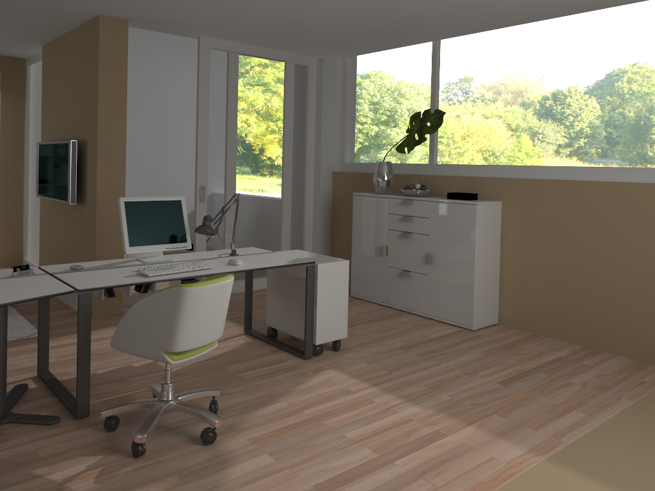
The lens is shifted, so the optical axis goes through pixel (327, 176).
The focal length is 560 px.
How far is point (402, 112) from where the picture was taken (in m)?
6.01

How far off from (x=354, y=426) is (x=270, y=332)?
153cm

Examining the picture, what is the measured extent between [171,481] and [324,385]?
1276 mm

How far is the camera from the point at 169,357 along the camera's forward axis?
8.73 ft

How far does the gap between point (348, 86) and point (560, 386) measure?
13.4 feet

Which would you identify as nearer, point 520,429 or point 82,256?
point 520,429

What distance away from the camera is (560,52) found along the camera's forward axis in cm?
469

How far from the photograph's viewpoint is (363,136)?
6471 mm

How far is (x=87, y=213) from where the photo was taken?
16.6 ft

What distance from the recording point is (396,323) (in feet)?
16.3

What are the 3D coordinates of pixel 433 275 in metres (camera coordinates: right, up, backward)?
(0.95, -0.90, -5.08)

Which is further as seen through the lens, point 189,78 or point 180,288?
point 189,78

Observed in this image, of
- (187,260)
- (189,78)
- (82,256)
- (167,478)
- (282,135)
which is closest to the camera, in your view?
(167,478)

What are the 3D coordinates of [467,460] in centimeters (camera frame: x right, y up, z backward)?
(66, -134, -265)

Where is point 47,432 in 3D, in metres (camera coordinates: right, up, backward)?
(-1.40, -1.29, -2.82)

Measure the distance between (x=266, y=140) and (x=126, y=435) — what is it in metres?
3.78

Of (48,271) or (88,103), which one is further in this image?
(88,103)

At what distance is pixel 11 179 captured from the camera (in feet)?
23.1

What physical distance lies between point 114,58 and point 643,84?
14.2 feet

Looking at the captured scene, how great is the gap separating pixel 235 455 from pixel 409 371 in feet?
4.95

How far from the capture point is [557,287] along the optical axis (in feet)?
15.1

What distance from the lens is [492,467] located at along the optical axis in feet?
8.52

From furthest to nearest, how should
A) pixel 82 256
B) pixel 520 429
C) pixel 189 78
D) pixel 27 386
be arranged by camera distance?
pixel 189 78, pixel 82 256, pixel 27 386, pixel 520 429
